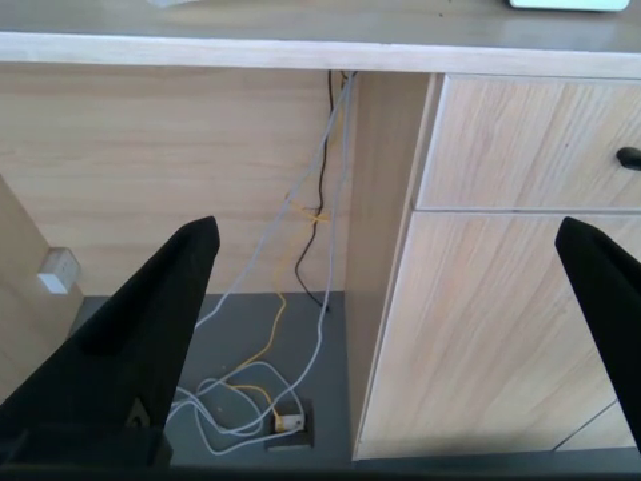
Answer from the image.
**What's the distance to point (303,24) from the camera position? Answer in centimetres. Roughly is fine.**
34 centimetres

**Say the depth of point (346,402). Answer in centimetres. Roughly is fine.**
121 centimetres

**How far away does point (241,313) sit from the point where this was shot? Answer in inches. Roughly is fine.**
54 inches

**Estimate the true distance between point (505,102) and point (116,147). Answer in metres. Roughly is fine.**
0.93 metres

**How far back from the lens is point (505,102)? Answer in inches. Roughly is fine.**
14 inches

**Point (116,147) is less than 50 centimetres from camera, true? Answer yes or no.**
no

